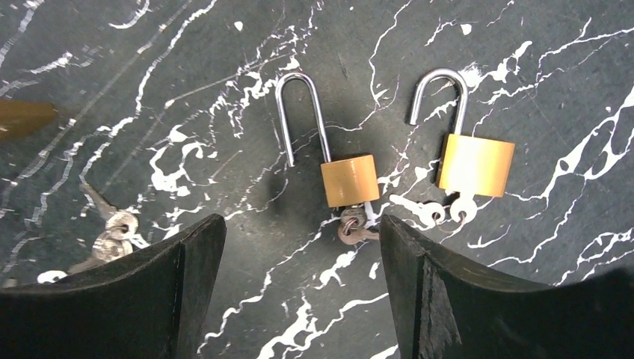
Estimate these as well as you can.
How much distance separates the camera from the surface at (16, 136)? Round it.

0.20 meters

Distance from the surface at (581, 92) to the surface at (16, 136)? Round it.

0.33 meters

depth of the surface at (118, 23)
Round it.

0.18 meters

the depth at the surface at (185, 94)? Round it.

0.19 meters

Let me know the depth of the surface at (581, 92). Round it.

0.18 meters

Give the depth of the surface at (316, 120) relative to the camera. Round it.

0.19 meters

Say the depth of the surface at (375, 180). Round it.

0.18 meters

please estimate depth for the surface at (249, 247)
Round it.

0.21 meters

